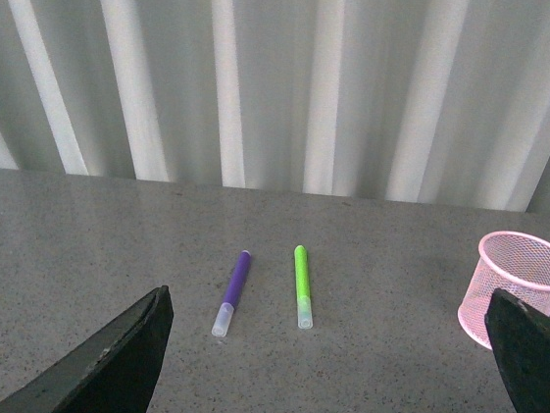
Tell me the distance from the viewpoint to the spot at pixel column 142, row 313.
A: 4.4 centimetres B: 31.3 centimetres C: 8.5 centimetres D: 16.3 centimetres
C
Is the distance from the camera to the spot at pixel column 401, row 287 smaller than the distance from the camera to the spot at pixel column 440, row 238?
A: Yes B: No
A
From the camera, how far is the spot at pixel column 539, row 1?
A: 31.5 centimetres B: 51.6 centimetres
B
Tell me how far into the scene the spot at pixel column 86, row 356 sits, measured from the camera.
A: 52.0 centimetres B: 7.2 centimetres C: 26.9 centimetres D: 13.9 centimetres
B
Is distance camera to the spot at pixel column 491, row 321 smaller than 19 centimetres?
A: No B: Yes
B
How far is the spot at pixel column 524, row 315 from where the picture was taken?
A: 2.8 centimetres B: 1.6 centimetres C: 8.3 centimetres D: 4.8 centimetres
C
